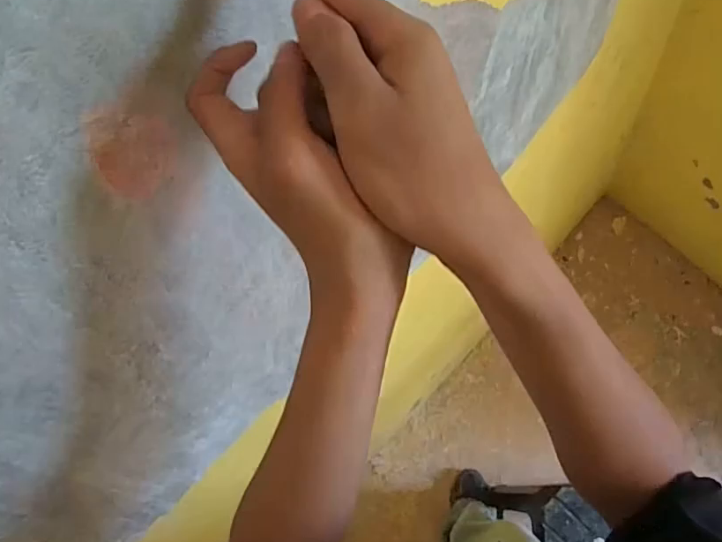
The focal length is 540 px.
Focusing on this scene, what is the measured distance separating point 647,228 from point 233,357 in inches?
68.02

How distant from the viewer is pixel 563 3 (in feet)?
1.90

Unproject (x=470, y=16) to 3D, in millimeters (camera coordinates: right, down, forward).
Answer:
(99, -224, 434)

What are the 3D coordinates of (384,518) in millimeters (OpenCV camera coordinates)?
(73, 709, 1441)

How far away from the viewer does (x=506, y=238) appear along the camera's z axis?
202 mm

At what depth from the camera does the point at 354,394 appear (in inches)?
10.14

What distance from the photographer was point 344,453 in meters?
0.28

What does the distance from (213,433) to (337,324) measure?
39.1 centimetres

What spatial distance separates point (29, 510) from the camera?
37.1 centimetres

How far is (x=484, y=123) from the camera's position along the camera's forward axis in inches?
24.03

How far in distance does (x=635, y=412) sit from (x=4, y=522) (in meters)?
0.48

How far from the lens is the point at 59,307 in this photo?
0.28 m

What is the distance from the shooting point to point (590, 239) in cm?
177.3

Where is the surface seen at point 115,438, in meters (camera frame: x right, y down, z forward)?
(-0.209, 0.144, 0.415)

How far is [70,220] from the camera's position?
25.2cm
